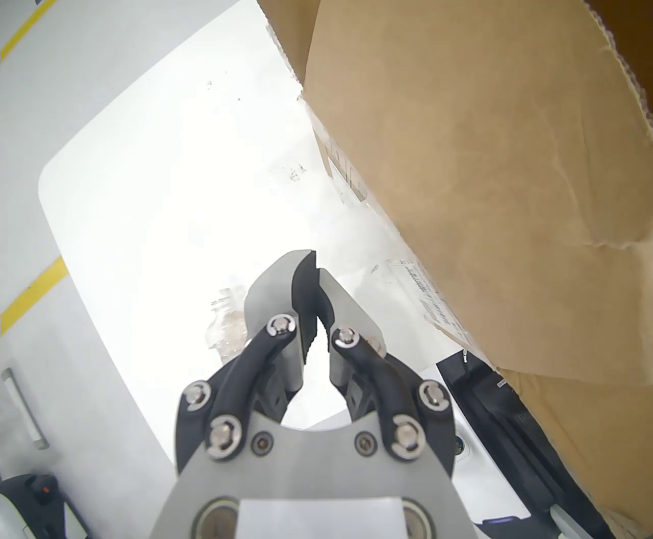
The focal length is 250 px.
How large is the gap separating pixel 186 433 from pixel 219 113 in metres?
0.406

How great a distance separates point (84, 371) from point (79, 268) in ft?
3.636

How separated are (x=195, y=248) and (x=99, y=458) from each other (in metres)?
1.498

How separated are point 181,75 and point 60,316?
1.373 m

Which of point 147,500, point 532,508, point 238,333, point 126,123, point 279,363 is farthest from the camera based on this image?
point 147,500

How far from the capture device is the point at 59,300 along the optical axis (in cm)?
109.0

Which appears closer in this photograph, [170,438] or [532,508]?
[170,438]

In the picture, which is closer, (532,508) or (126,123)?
(126,123)

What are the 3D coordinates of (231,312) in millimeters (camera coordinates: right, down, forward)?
(-114, 54, 320)

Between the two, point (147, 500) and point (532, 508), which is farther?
point (147, 500)

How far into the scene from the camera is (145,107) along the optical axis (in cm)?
35.8

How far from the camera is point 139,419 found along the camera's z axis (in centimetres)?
105.1

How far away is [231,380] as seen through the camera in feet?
0.242

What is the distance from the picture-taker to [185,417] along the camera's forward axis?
2.65 inches

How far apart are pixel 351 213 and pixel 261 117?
18.7cm

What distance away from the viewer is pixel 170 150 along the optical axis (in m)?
0.356

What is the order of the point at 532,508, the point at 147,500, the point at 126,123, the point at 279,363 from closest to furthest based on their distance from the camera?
the point at 279,363 → the point at 126,123 → the point at 532,508 → the point at 147,500

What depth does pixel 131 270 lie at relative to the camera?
372mm

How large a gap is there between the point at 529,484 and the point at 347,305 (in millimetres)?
831

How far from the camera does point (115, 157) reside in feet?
1.208

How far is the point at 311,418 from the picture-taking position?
34.4 cm

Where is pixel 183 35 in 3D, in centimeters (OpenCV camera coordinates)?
(-59.3, -104.0, 99.2)

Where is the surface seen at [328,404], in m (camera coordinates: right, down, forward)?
(0.015, 0.188, 0.341)
